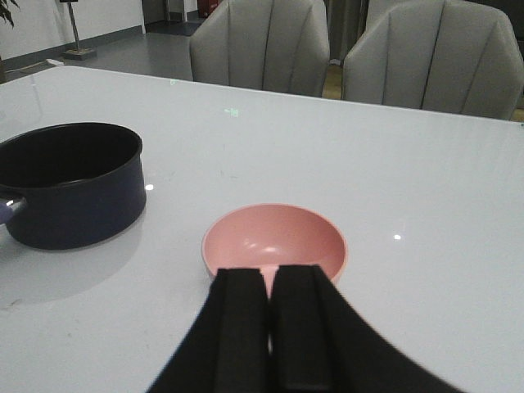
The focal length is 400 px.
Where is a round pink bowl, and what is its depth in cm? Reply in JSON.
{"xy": [264, 237], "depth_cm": 42.3}
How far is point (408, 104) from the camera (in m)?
1.237
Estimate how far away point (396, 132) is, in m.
0.737
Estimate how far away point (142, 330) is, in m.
0.358
